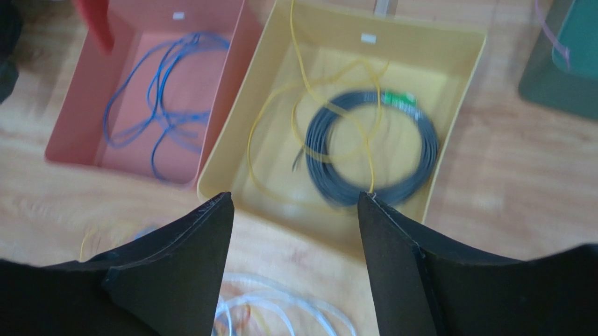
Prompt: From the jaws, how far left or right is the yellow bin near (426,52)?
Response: right: 11.8 cm

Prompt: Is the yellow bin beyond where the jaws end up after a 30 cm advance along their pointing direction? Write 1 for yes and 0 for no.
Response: 0

